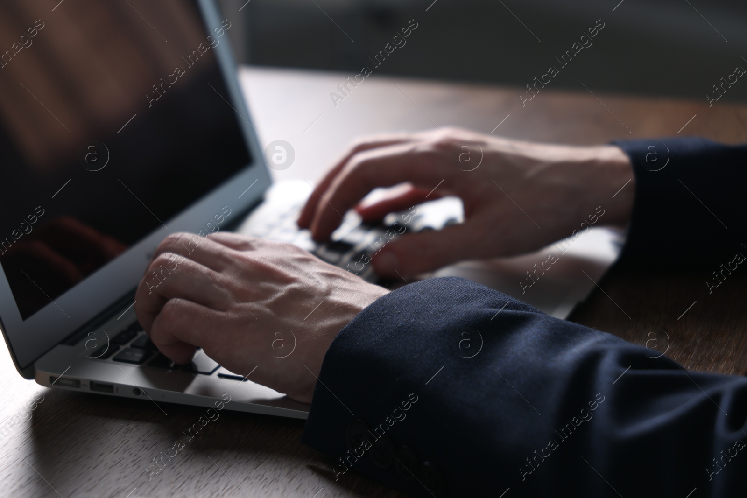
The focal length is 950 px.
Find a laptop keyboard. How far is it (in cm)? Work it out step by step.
Pixel: (276, 229)
Edges: (99, 361), (452, 208)
Apparent span = sqrt((452 - 99)^2 + (361 - 208)^2) = 385 px
True span: about 22.0 cm
Distance = focal length * true span / apparent span = 950 * 22.0 / 385 = 54.3 cm
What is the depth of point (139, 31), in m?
0.52
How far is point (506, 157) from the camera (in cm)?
56.5
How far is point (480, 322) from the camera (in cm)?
41.3
